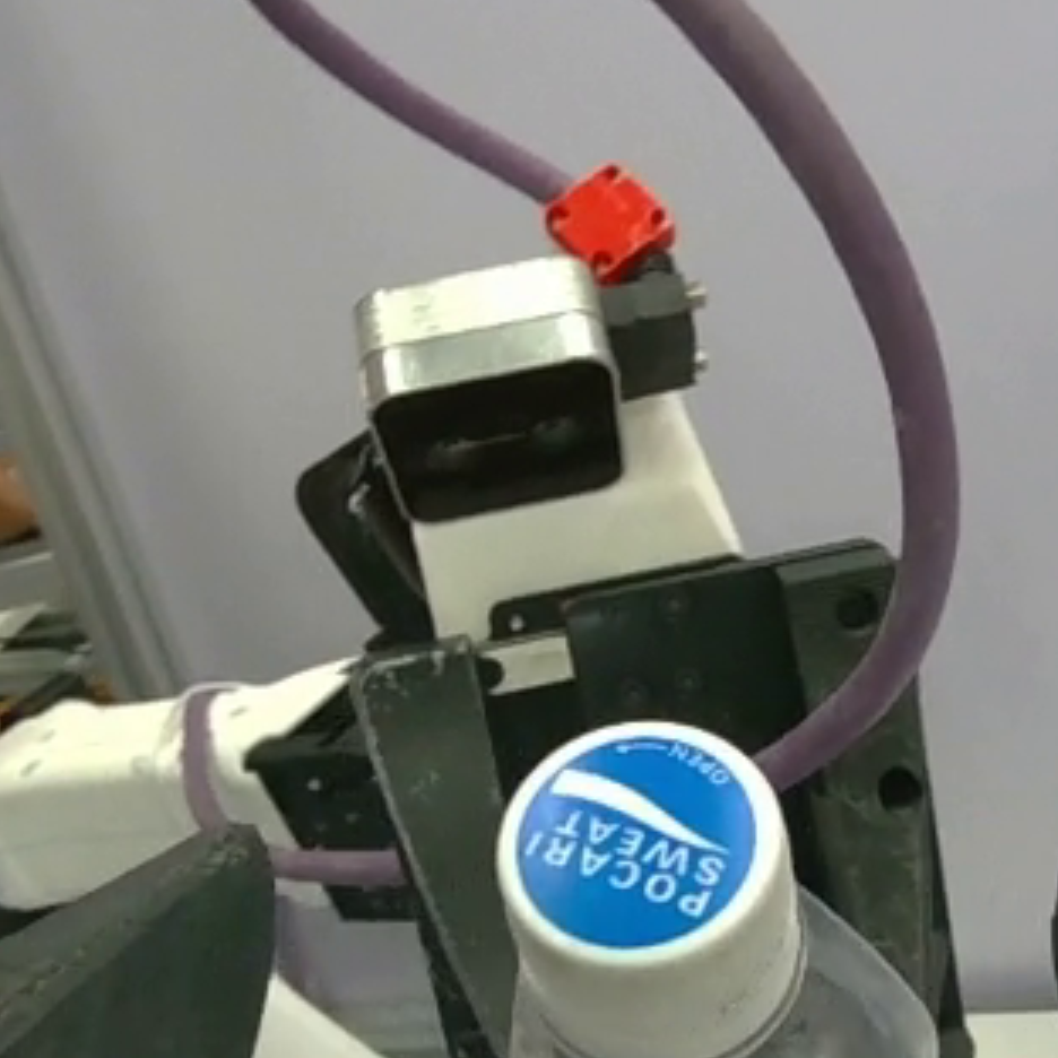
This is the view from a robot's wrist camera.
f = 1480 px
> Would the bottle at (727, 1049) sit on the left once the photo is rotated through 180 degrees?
yes
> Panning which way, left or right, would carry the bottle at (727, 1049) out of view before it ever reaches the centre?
left
